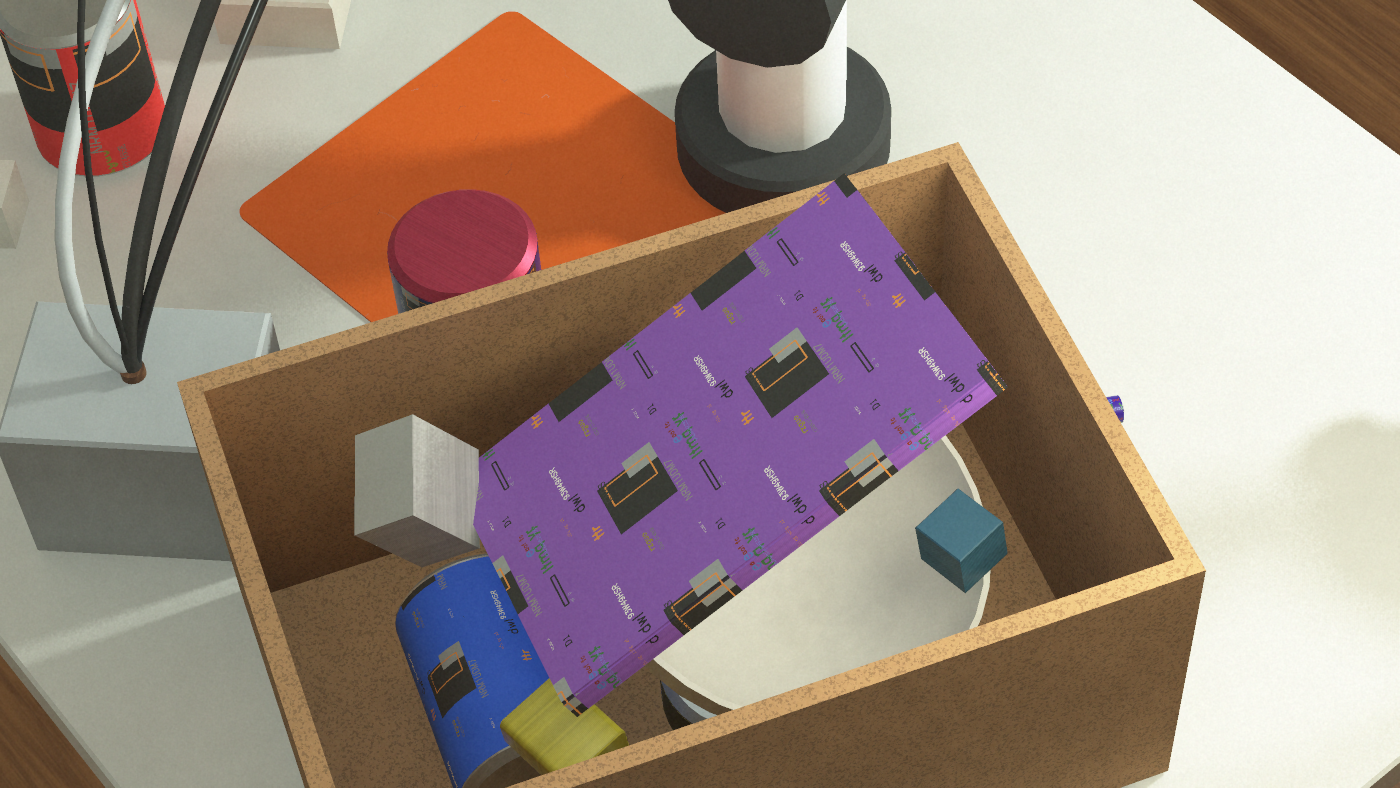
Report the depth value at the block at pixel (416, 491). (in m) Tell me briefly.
1.24m.

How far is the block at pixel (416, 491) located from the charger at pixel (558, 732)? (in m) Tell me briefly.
Approximately 0.12m.

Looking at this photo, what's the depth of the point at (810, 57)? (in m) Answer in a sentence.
That's 1.47m.

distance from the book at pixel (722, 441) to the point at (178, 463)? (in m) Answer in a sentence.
It comes to 0.29m.

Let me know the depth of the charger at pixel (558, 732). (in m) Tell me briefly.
Estimated at 1.24m.

